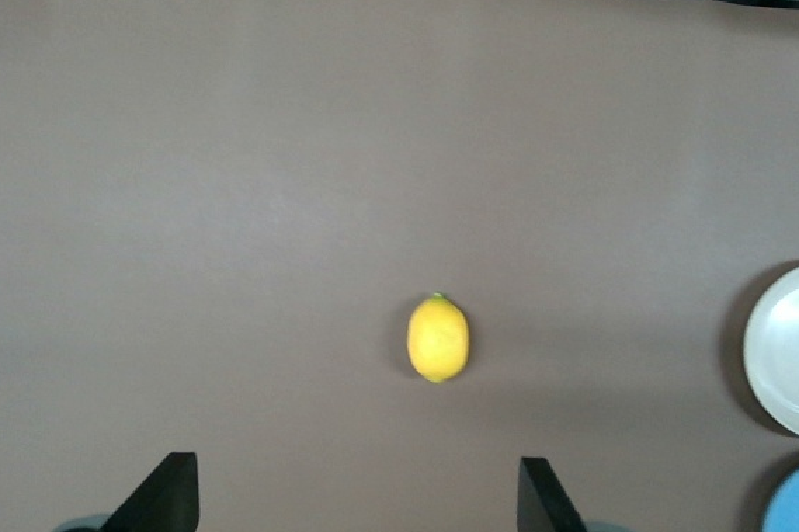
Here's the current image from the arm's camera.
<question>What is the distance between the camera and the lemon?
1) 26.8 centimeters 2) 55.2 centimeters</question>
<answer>2)</answer>
